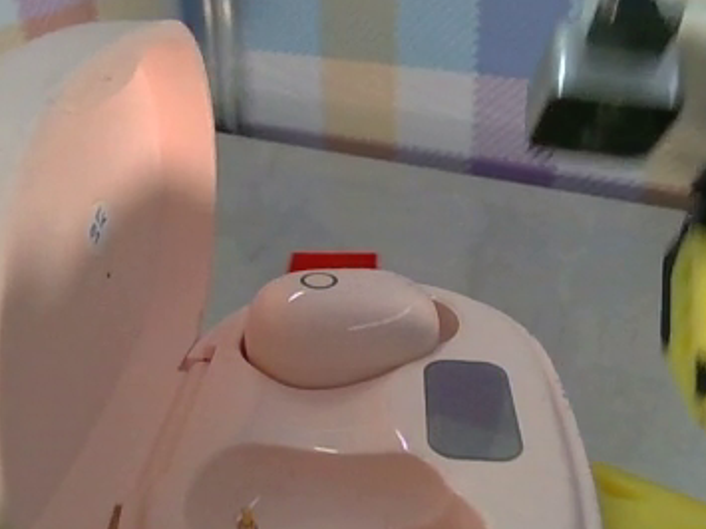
**How much further from the camera does the point at 275,26 appear to be than the charging case at 529,516?**
approx. 0.787m

**How far is the point at 611,450 from me, looking through this camera?**
approx. 0.434m

**In terms of distance from the camera, by what margin does the point at 520,106 exceed the point at 114,390?**
approx. 0.693m

**What's the z-distance of the point at 225,450 from the camera?**
approx. 0.068m

**Please estimate how far the point at 701,24 lies from the charging case at 529,516.**
approx. 0.205m

**Given the point at 701,24 and the point at 420,267, return the one farther from the camera.**
the point at 420,267

